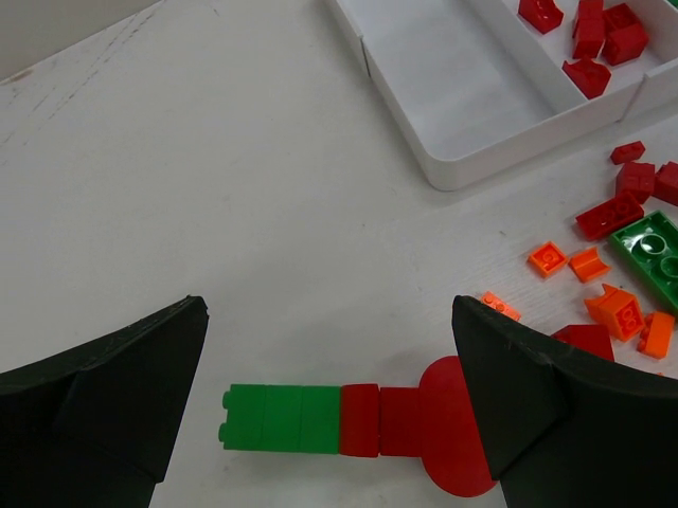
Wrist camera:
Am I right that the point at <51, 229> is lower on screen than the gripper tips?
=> No.
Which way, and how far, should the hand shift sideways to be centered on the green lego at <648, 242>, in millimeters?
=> 187mm to the right.
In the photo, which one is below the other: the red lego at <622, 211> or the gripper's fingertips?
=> The gripper's fingertips.
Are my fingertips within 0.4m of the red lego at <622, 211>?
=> Yes.
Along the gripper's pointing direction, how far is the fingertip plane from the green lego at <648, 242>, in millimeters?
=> About 78mm.
